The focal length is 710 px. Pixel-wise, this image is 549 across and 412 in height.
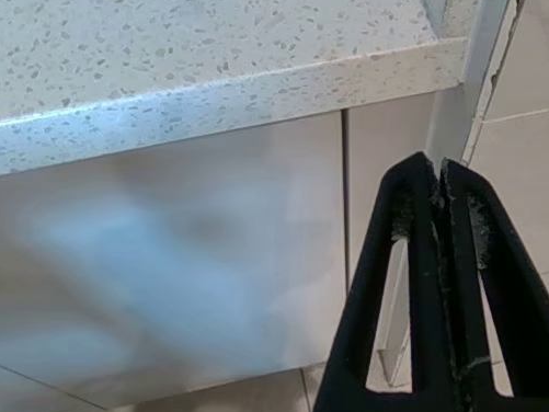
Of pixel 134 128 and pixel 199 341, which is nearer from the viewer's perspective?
pixel 134 128

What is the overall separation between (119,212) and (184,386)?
0.51m

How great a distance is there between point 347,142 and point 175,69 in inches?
4.66

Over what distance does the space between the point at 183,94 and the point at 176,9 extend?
0.135ft

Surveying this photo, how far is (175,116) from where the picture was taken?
11.82 inches

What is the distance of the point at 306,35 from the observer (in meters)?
0.29

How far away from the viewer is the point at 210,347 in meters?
0.73

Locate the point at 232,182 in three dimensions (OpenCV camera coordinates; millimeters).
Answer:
(-22, -13, 400)

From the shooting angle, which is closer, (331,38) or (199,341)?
(331,38)

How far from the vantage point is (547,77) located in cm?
28.6

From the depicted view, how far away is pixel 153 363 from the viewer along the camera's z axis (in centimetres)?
74.6

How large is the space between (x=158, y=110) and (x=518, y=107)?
156 mm

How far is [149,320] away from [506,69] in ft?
1.38

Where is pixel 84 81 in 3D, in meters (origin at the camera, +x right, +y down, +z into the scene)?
(-0.075, -0.050, 0.296)

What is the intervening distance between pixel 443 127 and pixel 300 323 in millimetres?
398

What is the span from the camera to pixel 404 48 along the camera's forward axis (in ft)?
0.93

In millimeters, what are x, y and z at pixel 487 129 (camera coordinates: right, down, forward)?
(99, -35, 317)

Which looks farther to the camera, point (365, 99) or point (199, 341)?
point (199, 341)

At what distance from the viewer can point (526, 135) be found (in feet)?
1.09

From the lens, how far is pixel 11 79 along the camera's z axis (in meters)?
0.30

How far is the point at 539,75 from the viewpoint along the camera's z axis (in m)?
0.28
